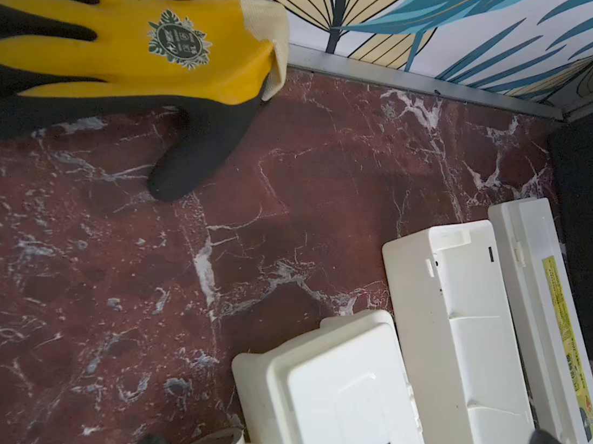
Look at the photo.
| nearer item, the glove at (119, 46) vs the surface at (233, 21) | The glove at (119, 46). |
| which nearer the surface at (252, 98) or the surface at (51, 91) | The surface at (51, 91). |
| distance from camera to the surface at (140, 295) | 24.4 centimetres. |
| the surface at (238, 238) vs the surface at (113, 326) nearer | The surface at (113, 326). |
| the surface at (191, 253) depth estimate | 26.3 centimetres. |
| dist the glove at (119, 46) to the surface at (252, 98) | 8.4 centimetres. |
